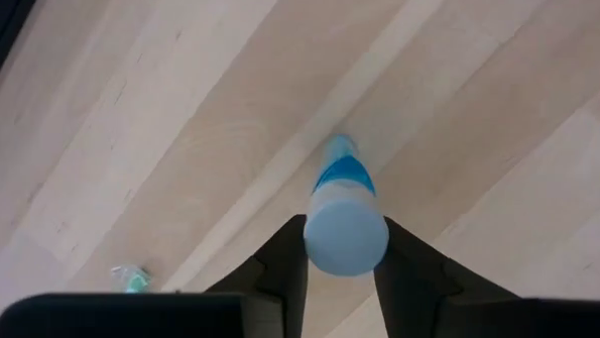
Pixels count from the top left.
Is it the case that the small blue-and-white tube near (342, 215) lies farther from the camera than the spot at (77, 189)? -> no
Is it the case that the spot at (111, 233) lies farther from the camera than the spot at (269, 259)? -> yes
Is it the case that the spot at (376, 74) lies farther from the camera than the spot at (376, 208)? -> yes
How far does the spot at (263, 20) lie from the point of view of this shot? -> 16.0 cm
